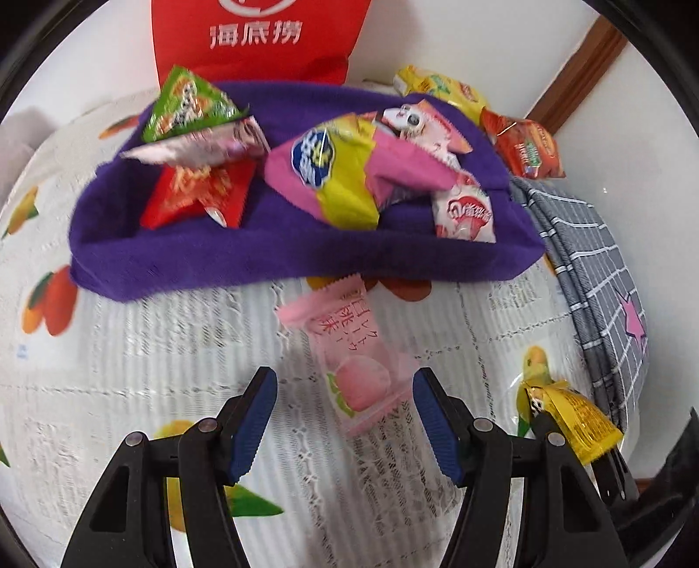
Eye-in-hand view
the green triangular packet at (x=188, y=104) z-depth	14.4 cm
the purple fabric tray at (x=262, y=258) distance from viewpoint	12.6 cm
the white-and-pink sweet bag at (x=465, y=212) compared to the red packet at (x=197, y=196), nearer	The red packet
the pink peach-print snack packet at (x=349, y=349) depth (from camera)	12.7 cm
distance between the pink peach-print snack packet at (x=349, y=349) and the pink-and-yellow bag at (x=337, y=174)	9.5 cm
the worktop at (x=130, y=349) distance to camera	11.5 cm
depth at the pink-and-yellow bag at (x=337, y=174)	13.8 cm
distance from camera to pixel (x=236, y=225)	14.8 cm
